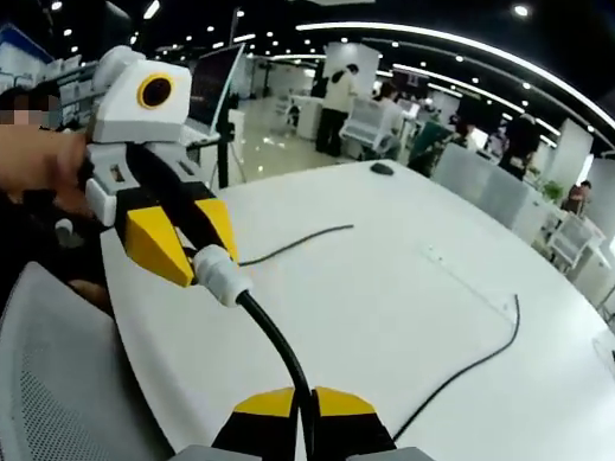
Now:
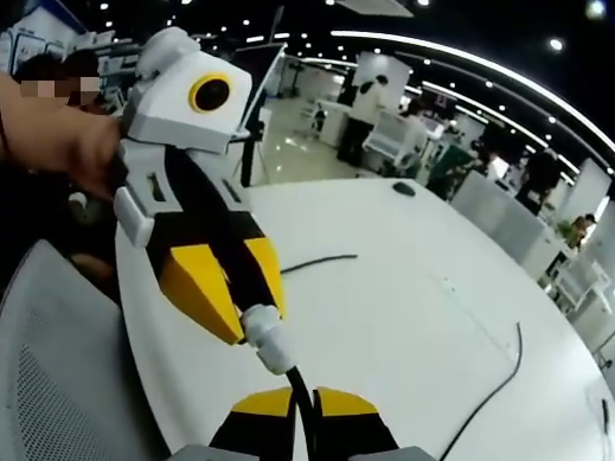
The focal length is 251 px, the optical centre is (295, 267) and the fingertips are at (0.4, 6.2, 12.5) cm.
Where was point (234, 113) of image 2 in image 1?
[179, 104]
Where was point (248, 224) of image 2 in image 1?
[200, 190]
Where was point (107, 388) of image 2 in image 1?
[107, 394]
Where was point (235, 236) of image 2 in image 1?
[186, 199]
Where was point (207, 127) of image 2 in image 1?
[157, 120]
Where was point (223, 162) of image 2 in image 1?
[179, 150]
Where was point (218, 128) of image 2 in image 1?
[167, 120]
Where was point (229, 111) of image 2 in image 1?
[174, 104]
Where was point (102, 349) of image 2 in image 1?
[100, 359]
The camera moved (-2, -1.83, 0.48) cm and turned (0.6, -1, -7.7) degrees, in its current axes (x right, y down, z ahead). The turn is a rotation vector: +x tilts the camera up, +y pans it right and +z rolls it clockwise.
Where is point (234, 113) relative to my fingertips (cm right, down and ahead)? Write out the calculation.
Match in image 1: (179, 104)
Lens distortion: too large to triangulate
Depth by eye ≈ 14.3 cm
Right of the camera ≈ -4.2 cm
Down from the camera ≈ -10.4 cm
From the fingertips = (right, down, depth) − fingertips = (-4.2, -10.4, 14.3) − (0.4, 6.2, 12.5) = (-4.6, -16.6, 1.8) cm
Between the fingers? no
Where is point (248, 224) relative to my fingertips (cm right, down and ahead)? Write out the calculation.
Match in image 1: (200, 190)
Lens distortion: too large to triangulate
Depth by eye ≈ 14.2 cm
Right of the camera ≈ -2.8 cm
Down from the camera ≈ -2.5 cm
From the fingertips = (right, down, depth) − fingertips = (-2.8, -2.5, 14.2) − (0.4, 6.2, 12.5) = (-3.2, -8.7, 1.7) cm
Between the fingers? no
